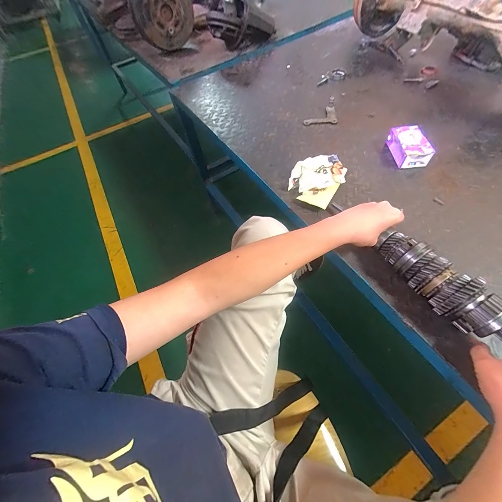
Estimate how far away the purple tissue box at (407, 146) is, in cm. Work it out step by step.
Edge pixels: (386, 146), (433, 146)
Actual size ~ 11.5 cm
Size in pixels = 433 - 386 = 47 px
Focal length ~ 230 px
Distance from the camera = focal length * actual size / size in pixels = 230 * 11.5 / 47 = 56.3 cm
